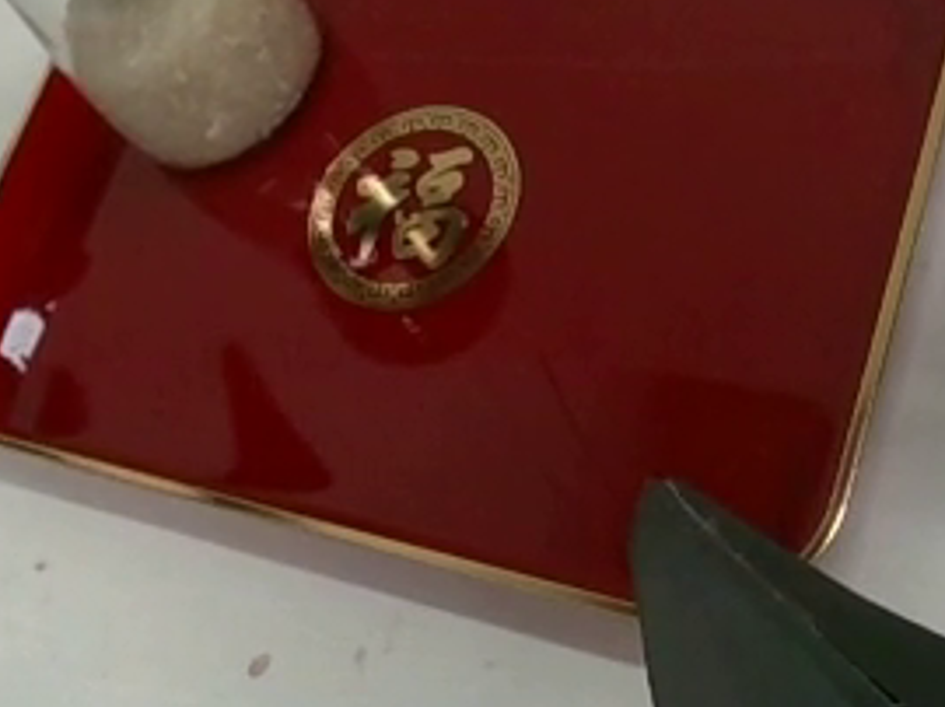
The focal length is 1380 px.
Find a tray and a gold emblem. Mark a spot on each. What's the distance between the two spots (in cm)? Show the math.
Tray: pixel (568, 243), depth ≈ 30.6 cm
Gold emblem: pixel (414, 208), depth ≈ 33.0 cm
Offset in the image plane ≈ 3.4 cm
Depth offset = 33.0 − 30.6 = 2.4 cm
Distance = √(offset in the image plane² + depth offset²) = √(3.4² + 2.4²) = 4.2 cm
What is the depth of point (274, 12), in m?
0.343
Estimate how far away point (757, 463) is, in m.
0.265
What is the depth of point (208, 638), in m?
0.307
